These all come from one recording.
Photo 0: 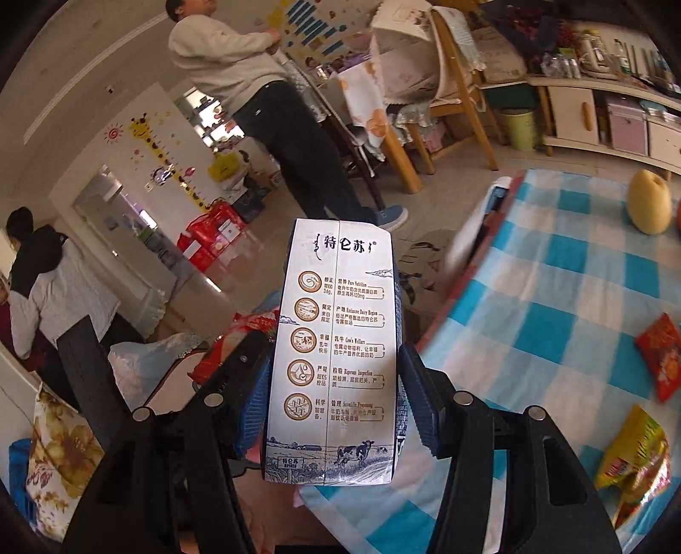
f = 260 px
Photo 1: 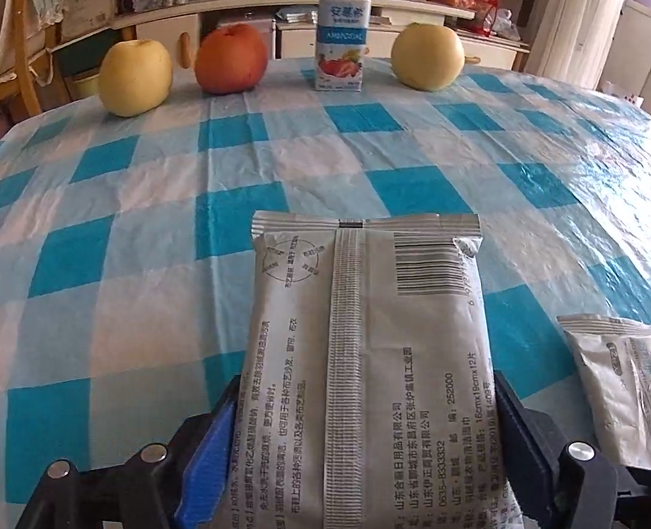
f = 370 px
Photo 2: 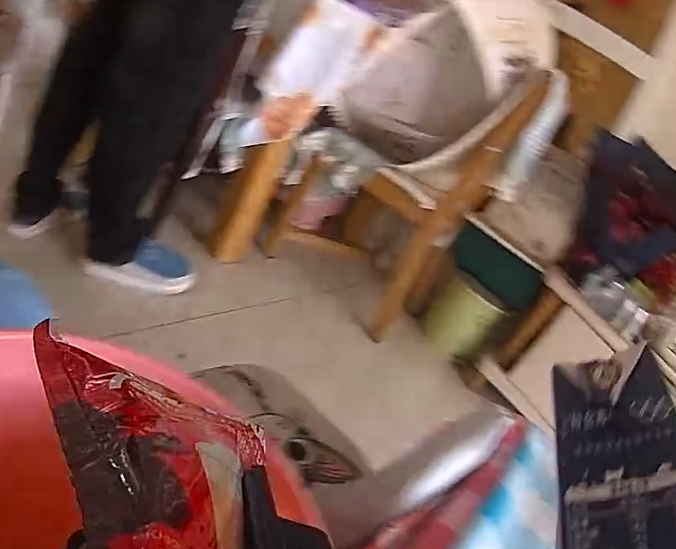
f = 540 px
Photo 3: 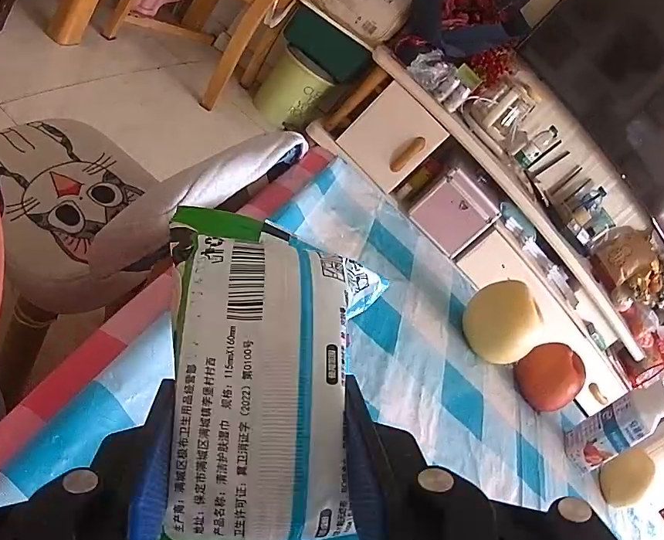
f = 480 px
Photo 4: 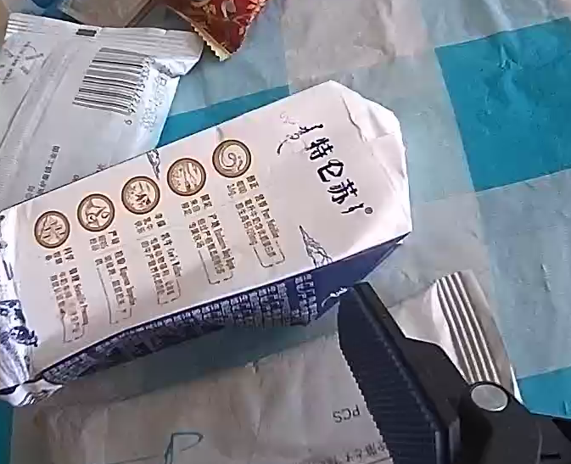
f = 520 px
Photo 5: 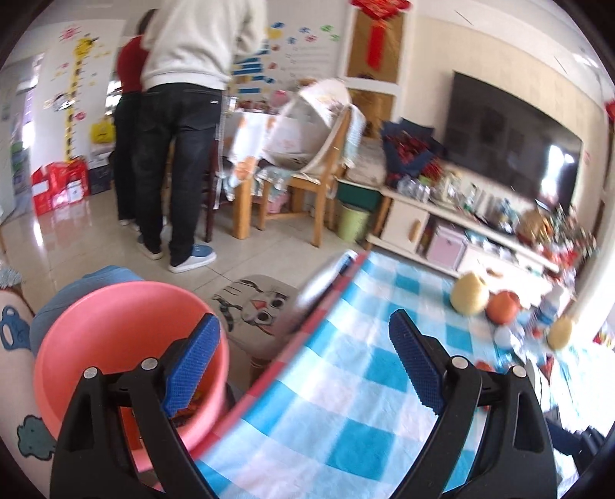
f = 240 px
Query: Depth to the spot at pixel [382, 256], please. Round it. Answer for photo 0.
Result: 0.13 m
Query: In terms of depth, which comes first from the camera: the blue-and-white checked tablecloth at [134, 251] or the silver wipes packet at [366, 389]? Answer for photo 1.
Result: The silver wipes packet
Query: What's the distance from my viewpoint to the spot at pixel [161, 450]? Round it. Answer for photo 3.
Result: 0.09 m
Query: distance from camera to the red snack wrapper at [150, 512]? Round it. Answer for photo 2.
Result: 0.08 m
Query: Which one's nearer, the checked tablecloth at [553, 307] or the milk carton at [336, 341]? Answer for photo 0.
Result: The milk carton
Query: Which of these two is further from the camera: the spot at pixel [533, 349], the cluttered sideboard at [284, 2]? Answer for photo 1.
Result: The cluttered sideboard at [284, 2]
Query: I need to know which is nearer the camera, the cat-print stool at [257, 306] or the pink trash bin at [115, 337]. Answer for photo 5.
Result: The pink trash bin
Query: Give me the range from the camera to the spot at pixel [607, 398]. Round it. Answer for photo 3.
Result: 1.62 m
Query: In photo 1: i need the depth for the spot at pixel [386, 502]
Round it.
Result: 0.08 m
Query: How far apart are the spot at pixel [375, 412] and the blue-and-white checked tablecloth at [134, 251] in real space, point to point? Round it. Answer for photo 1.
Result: 0.16 m
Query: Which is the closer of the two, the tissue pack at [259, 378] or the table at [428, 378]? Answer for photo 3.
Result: The tissue pack
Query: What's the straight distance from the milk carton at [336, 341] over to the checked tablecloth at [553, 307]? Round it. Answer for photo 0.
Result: 0.24 m
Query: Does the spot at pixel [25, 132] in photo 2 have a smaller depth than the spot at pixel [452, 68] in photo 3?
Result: No
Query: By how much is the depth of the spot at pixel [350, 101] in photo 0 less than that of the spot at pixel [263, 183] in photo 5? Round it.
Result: 0.46 m
